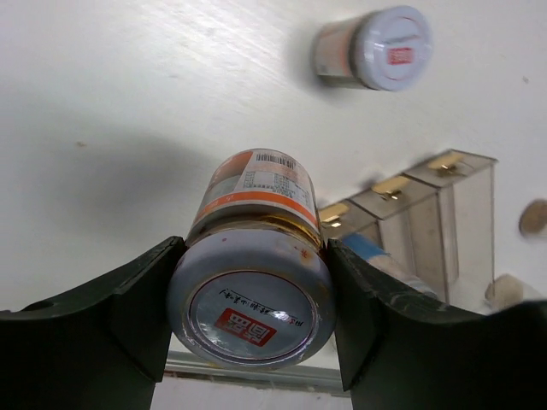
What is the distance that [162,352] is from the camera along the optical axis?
0.12 metres

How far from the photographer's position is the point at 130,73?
0.29 m

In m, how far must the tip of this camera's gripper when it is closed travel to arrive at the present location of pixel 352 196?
0.28

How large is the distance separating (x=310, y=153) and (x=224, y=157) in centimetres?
9.7

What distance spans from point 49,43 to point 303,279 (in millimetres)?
286

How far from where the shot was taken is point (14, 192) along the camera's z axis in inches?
11.50

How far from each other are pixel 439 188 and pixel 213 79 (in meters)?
0.26

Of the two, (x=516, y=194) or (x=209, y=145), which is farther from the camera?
(x=516, y=194)

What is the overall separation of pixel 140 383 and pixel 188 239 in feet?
0.17

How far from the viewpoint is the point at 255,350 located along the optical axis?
0.12m

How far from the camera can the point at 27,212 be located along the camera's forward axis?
30.1cm

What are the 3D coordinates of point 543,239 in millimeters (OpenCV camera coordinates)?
(474, 54, 570)

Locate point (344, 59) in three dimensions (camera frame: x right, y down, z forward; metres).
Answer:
(0.065, -0.124, 0.278)

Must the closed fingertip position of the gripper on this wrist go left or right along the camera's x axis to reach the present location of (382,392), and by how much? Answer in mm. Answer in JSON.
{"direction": "right", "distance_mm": 32}

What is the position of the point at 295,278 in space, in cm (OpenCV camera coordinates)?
(0.9, 2.2, 10.5)

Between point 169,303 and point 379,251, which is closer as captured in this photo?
point 169,303

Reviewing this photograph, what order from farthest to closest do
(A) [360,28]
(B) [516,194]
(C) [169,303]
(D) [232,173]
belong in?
1. (B) [516,194]
2. (A) [360,28]
3. (D) [232,173]
4. (C) [169,303]

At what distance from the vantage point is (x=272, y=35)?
1.030 feet

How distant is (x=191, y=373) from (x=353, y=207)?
0.29 m

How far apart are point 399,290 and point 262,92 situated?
0.28m

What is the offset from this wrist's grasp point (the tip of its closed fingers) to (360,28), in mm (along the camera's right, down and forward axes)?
(77, -156, 108)

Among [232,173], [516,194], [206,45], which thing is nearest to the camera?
[232,173]

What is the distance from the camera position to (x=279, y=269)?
105mm

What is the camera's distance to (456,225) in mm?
487

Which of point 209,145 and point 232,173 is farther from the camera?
point 209,145

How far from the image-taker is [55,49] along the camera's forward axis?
0.870 ft

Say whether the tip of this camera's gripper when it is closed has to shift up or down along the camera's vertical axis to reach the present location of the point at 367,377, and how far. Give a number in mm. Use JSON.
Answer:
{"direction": "down", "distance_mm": 27}
